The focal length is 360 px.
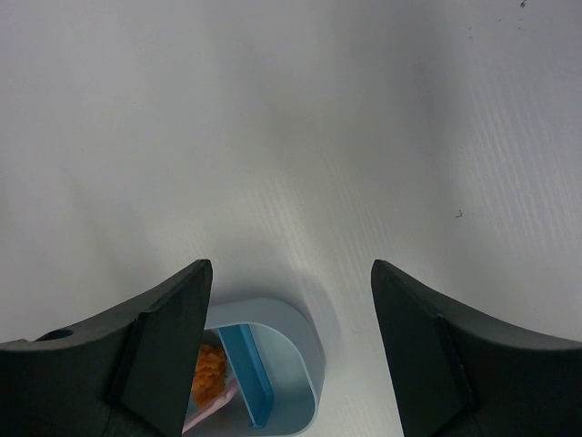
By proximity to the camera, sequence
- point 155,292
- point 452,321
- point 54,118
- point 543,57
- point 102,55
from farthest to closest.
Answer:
point 54,118 → point 102,55 → point 543,57 → point 155,292 → point 452,321

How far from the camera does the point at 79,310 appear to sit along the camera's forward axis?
1.114 feet

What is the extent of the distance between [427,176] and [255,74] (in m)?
0.131

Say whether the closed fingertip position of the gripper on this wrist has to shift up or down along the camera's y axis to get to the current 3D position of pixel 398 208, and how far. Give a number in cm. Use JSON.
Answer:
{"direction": "up", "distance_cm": 2.9}

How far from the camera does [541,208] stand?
0.215 m

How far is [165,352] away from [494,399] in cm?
7.9

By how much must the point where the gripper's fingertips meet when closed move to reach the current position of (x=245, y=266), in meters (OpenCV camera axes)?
(-0.037, 0.015, 0.130)

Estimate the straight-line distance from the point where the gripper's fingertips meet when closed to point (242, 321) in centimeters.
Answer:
11.2

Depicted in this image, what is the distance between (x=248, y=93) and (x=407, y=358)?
0.196m

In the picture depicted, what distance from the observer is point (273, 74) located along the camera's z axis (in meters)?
0.232

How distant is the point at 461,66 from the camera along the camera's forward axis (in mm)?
205

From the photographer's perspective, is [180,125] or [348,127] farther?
[180,125]

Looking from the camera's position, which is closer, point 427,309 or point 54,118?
point 427,309

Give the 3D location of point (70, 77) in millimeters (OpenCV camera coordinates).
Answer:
(-172, -111, 269)

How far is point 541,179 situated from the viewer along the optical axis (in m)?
0.211

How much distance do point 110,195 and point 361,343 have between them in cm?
23.4

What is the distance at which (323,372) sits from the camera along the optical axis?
279 mm

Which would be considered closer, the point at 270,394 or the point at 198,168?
the point at 198,168

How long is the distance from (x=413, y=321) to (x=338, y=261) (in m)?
0.159

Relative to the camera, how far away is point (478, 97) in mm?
207

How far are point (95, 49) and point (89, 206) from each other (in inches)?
4.87

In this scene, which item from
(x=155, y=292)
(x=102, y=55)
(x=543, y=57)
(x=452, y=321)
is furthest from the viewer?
(x=102, y=55)

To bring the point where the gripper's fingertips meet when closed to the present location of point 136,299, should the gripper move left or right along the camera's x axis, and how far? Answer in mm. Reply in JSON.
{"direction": "left", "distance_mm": 43}

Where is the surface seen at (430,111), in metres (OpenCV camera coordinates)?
(0.083, -0.067, 0.215)

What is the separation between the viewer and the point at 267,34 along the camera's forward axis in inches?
8.88

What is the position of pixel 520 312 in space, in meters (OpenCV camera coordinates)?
(0.152, 0.060, 0.236)

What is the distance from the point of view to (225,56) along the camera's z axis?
236 mm
